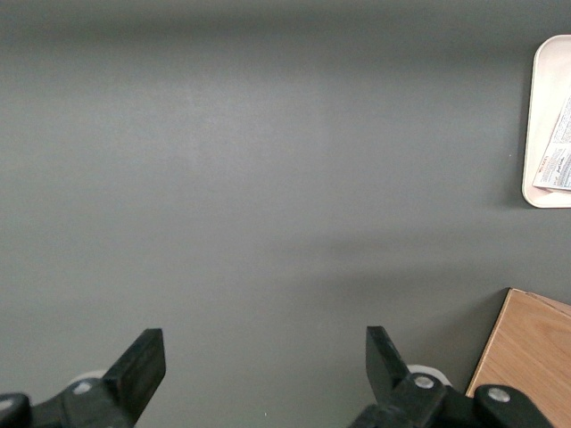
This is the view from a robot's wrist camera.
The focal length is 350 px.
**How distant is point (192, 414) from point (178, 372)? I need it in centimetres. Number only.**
8.7

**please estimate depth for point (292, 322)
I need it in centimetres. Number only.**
60.5

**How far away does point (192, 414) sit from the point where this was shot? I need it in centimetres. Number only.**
63.9

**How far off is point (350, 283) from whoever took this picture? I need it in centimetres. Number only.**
59.4

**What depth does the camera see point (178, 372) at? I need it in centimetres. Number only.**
62.7

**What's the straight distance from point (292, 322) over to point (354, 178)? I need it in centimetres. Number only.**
27.0

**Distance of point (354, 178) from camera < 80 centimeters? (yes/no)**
yes

